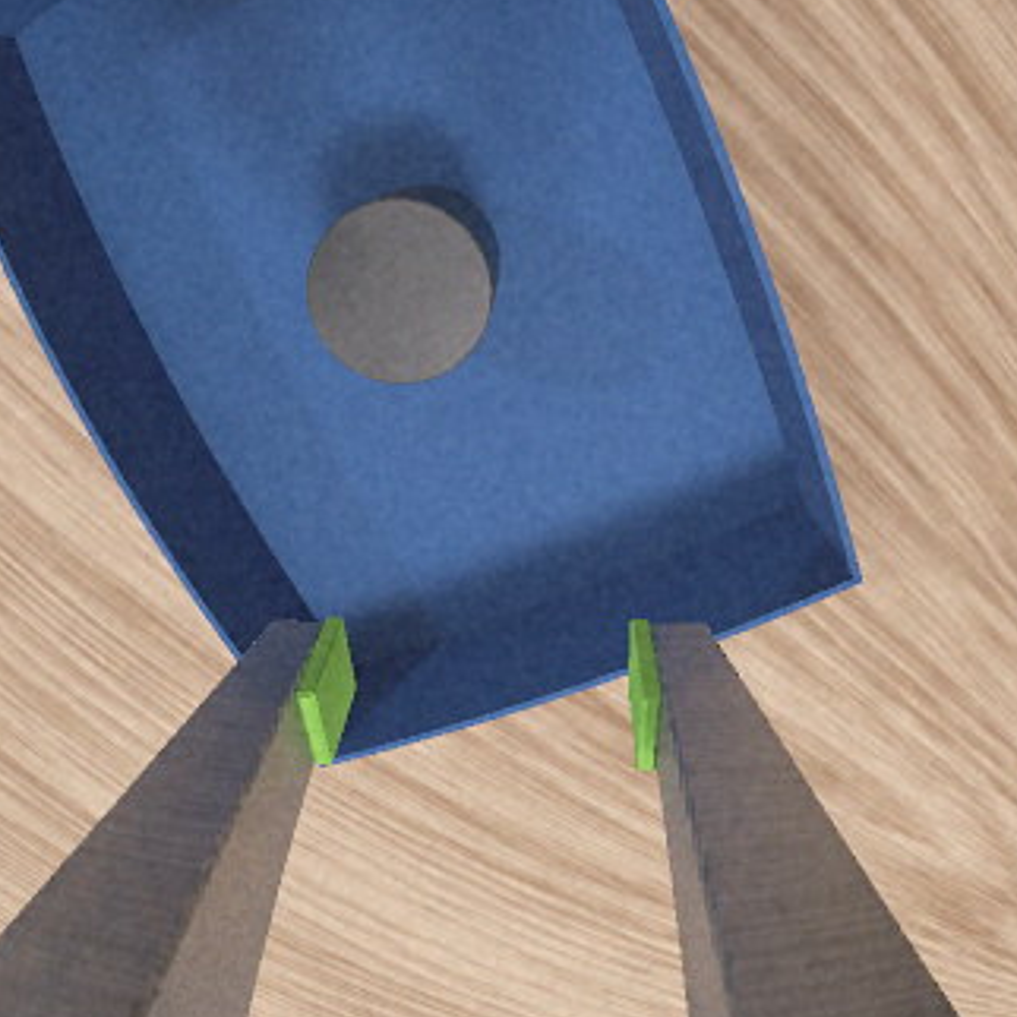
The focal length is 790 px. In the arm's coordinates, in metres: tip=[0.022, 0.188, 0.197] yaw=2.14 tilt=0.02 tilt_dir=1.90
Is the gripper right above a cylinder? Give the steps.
Cylinder: at (405, 282)
Spot straight below the gripper: (511, 377)
Offset right in the picture ≈ -0.018 m
Offset up in the picture ≈ 0.031 m
Picture right, in the arm's axes = (cos(yaw), sin(yaw)) = (cos(2.14), sin(2.14)) = (-0.539, 0.842)
Picture up, in the arm's axes = (-sin(yaw), cos(yaw)) = (-0.842, -0.539)
Move = offset right × picture right + offset up × picture up = -0.018 × (-0.539, 0.842) + 0.031 × (-0.842, -0.539) = (-0.016, -0.032) m
Target = tip + move = (0.022, 0.188) + (-0.016, -0.032) = (0.006, 0.156) m
Distance to move = √((-0.016)² + (-0.032)²) = 0.036 m
Lined up (within 0.02 m)? 0.036 ≥ 0.02, so no
